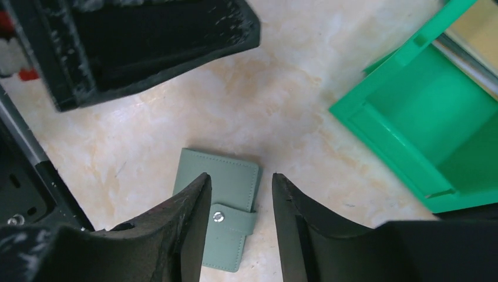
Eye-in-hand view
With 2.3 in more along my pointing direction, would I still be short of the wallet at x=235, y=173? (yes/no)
no
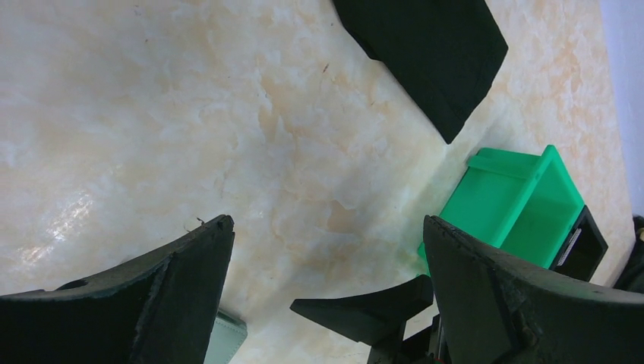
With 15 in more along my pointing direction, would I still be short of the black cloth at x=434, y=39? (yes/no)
no
